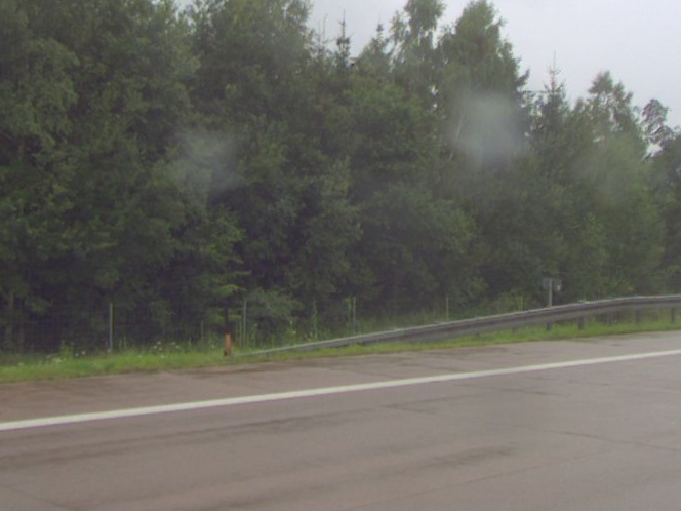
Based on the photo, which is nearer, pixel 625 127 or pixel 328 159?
pixel 328 159

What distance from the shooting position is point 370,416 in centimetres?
991

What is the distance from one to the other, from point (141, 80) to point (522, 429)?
2438cm

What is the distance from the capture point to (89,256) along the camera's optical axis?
1096 inches

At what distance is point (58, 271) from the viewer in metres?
28.0

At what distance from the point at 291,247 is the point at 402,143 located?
21.0 ft

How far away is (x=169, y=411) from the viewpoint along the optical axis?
9827 millimetres

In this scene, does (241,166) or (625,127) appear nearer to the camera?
(241,166)

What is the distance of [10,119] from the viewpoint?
90.6 feet

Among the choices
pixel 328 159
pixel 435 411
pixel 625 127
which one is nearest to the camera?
pixel 435 411

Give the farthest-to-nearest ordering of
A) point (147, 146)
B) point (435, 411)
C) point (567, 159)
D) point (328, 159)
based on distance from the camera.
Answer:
point (567, 159), point (328, 159), point (147, 146), point (435, 411)

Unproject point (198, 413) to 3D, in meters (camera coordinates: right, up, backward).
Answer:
(-1.39, -1.47, -9.77)

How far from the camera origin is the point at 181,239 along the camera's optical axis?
3221 cm

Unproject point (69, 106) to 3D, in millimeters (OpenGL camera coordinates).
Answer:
(-8314, 4403, -30347)

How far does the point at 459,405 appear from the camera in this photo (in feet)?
35.5

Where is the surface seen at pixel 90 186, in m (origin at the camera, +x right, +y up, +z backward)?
(-6.99, 1.88, -27.81)

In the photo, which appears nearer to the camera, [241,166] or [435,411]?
[435,411]

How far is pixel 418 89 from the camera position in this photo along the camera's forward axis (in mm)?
47235

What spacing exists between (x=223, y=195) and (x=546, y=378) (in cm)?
2125

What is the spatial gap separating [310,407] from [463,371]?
13.9 ft

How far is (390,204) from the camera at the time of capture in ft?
129

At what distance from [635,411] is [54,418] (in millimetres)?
5667

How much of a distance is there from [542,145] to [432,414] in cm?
4132
